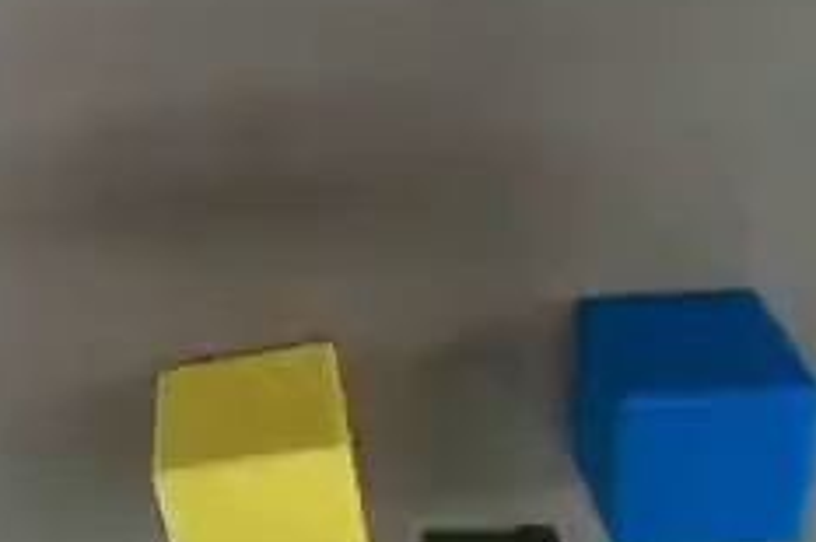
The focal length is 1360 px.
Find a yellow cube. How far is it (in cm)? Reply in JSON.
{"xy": [264, 477], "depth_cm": 33.0}
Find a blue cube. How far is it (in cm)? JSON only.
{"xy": [698, 414], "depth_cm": 32.4}
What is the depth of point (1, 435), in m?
0.387
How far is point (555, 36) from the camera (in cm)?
34.0
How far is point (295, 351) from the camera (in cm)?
37.2
